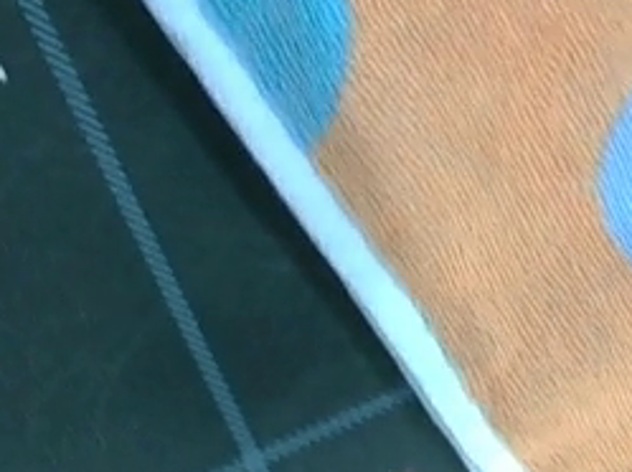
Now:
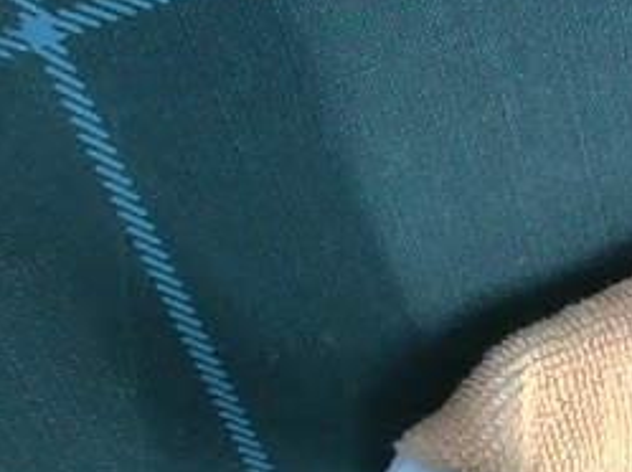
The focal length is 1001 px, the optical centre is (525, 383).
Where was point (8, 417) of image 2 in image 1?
out of view
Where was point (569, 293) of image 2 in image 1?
out of view
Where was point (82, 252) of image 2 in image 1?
out of view
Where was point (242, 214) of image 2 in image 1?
out of view
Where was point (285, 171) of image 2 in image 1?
out of view
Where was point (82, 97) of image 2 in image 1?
out of view
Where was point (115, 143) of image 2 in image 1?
out of view
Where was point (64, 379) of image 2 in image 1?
out of view
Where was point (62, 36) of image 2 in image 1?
out of view
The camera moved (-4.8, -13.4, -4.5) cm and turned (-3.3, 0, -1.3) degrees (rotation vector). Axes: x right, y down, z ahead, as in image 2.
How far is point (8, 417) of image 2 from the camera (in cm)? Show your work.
In image 1: out of view, so can't triangulate
Estimated depth: about 12.9 cm
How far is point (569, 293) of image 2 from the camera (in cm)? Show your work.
In image 1: out of view, so can't triangulate
Estimated depth: about 15.2 cm
